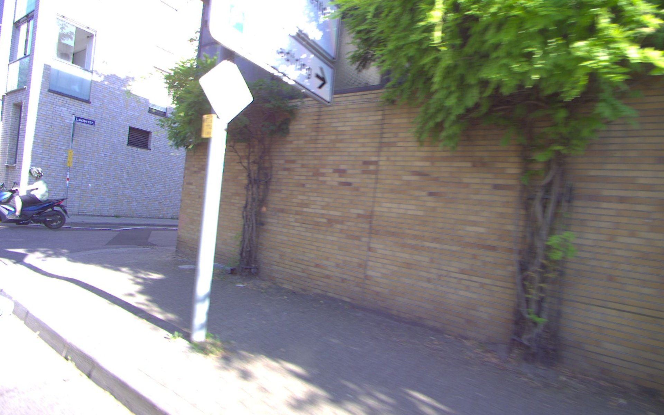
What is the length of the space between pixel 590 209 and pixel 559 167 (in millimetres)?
508

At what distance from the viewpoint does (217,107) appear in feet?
10.0

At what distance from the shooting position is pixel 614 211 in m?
3.22

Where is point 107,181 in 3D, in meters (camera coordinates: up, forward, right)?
(1.41, 14.14, -9.35)

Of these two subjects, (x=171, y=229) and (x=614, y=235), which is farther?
(x=171, y=229)

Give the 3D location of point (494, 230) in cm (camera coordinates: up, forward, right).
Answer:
(-14, 378, 178)

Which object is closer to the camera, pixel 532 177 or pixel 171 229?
pixel 532 177

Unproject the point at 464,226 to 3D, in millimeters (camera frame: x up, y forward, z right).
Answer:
(-110, 3950, 1513)

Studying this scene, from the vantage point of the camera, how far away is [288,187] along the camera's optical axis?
17.8 feet

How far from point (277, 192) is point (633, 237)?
4456 mm

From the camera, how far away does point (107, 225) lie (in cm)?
1266

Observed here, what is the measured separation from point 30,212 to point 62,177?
3923 mm

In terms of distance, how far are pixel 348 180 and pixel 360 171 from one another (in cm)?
21

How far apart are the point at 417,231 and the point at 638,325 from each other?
7.22ft

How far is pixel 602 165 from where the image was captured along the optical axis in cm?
327

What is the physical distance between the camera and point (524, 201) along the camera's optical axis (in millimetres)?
3602

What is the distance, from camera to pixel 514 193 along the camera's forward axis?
145 inches

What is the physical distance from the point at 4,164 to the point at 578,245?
699 inches

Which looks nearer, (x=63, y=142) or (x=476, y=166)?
(x=476, y=166)

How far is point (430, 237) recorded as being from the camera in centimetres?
414

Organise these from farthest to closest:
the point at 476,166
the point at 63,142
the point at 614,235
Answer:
the point at 63,142
the point at 476,166
the point at 614,235

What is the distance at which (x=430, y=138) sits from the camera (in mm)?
4227

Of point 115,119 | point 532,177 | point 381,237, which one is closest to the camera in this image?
point 532,177
